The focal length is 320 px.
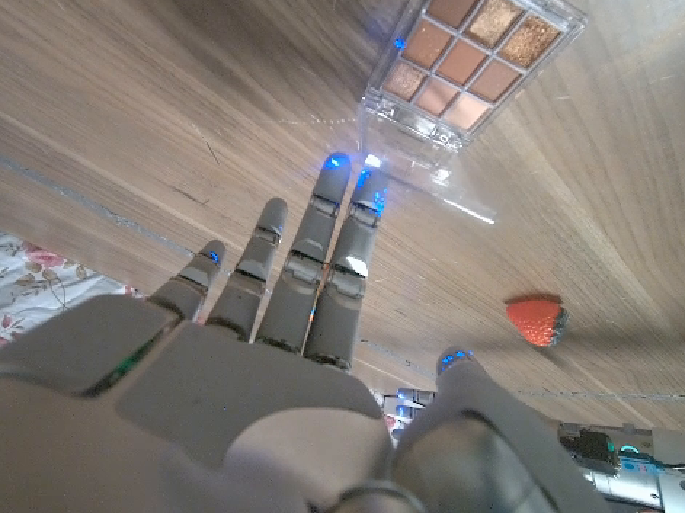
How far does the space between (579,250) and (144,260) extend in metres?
0.507

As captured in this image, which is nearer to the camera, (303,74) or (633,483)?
(303,74)

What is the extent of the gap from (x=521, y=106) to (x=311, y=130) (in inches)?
4.68

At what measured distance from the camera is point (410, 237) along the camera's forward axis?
30.0 cm

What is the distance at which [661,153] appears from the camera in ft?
0.660

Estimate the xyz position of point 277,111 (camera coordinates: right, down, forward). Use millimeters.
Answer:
(-44, -87, 210)

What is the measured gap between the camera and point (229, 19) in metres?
0.167

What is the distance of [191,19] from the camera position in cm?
16.9

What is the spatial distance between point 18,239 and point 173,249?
0.322 m

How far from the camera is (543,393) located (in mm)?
613

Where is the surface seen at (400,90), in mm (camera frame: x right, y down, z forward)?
(30, -82, 182)

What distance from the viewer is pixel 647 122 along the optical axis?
18.8cm

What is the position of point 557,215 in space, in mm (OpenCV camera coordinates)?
(150, -26, 251)

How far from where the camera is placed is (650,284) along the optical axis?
0.983ft

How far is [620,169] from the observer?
213 mm

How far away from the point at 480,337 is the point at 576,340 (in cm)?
9.9

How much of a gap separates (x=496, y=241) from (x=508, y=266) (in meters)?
0.039

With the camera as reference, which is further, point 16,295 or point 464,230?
point 16,295

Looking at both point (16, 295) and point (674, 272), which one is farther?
point (16, 295)

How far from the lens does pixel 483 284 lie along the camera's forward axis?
34.4cm

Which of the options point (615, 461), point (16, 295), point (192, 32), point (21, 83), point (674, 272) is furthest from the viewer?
point (16, 295)

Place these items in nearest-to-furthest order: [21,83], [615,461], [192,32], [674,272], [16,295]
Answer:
[192,32] < [21,83] < [674,272] < [615,461] < [16,295]

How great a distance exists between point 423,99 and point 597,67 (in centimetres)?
7.5
